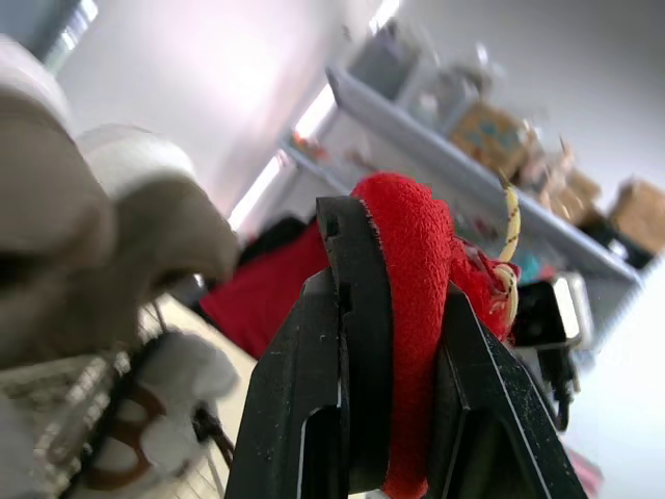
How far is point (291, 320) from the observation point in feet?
0.240

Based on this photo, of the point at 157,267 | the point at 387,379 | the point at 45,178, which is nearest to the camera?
the point at 387,379

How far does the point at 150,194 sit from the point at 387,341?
0.589 ft

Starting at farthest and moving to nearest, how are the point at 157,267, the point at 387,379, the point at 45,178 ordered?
the point at 157,267
the point at 45,178
the point at 387,379

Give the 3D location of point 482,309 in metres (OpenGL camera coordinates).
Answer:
(0.038, -0.015, -0.104)

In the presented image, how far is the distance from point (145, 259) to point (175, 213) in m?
0.028

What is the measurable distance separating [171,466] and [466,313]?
231 mm

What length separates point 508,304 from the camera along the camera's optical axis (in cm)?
11.4

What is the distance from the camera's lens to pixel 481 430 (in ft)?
0.196

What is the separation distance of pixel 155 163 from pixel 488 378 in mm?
214

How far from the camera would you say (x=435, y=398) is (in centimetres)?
6.8

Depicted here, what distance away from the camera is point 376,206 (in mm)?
86

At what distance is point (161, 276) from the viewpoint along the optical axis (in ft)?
0.704

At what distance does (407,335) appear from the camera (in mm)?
68

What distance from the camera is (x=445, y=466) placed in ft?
0.212

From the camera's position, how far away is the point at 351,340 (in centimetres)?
6.9

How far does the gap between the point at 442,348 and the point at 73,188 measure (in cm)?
13.7

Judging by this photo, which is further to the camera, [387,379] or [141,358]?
[141,358]

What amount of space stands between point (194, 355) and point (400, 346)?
19.6 cm

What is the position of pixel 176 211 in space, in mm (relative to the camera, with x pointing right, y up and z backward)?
(-83, 20, -215)

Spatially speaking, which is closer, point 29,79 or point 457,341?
point 457,341

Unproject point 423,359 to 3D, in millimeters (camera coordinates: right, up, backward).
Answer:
(15, -18, -68)
